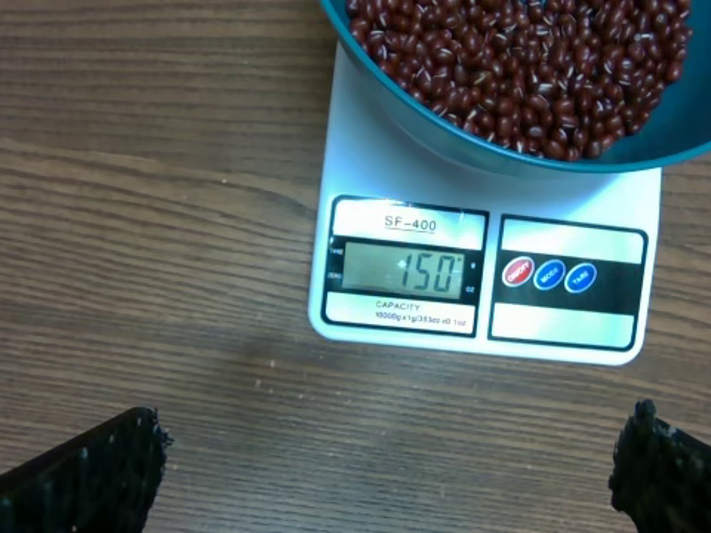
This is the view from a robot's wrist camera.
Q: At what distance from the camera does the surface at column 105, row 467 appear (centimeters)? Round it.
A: 8 centimeters
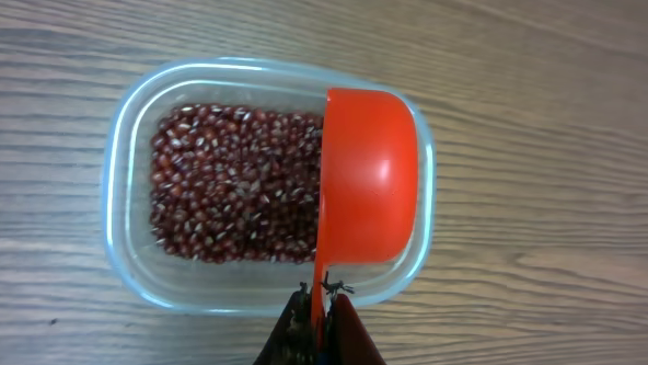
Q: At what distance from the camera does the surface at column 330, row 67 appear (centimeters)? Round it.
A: 25 centimeters
